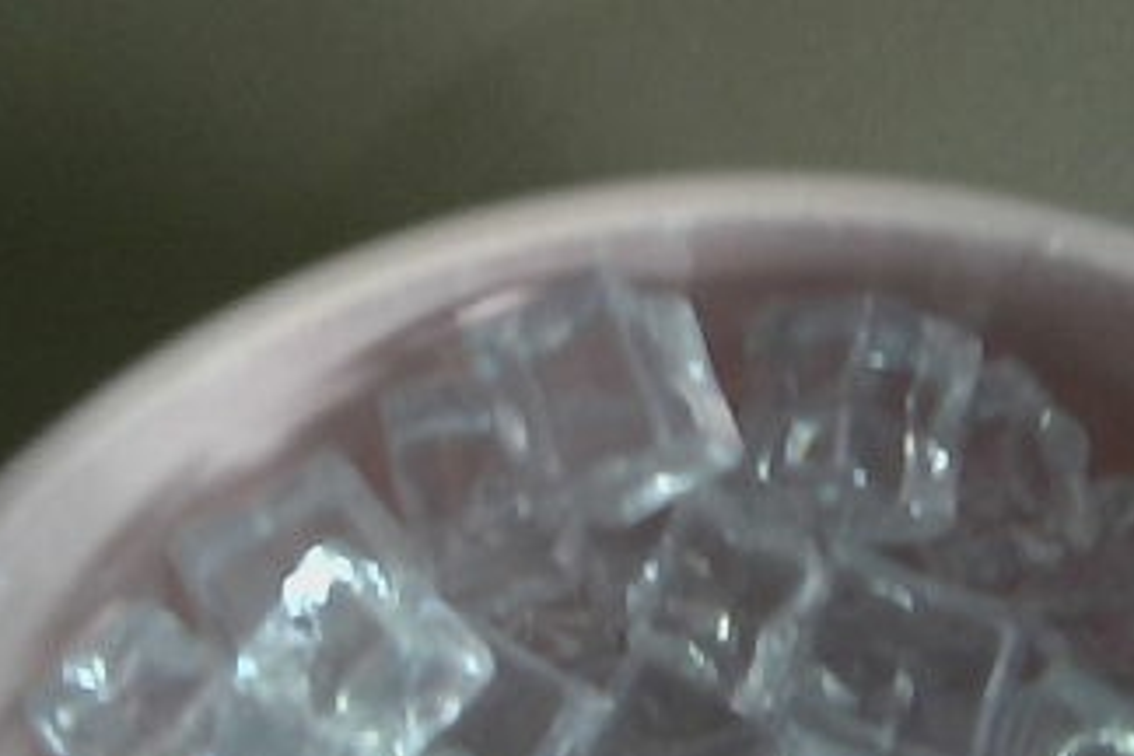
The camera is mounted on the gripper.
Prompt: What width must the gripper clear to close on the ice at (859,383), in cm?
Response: 2.5 centimetres.

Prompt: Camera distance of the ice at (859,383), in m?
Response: 0.185 metres.

